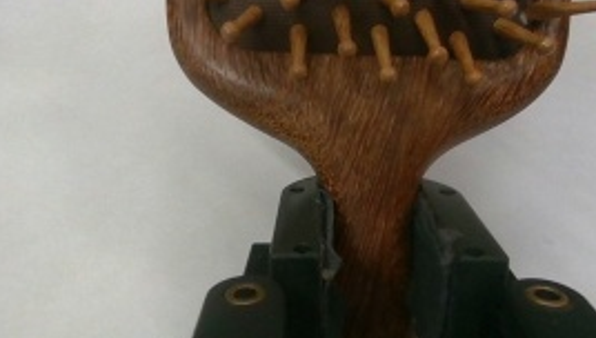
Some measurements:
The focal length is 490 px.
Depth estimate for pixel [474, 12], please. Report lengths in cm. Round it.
Approx. 8 centimeters.
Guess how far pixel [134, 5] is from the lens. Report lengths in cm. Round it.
Approx. 23 centimeters.
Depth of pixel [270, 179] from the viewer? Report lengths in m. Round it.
Approx. 0.18 meters.
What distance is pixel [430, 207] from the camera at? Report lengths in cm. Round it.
Approx. 8 centimeters.
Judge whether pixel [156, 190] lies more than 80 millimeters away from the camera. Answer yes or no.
Yes.
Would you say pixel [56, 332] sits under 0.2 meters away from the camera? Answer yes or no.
Yes.
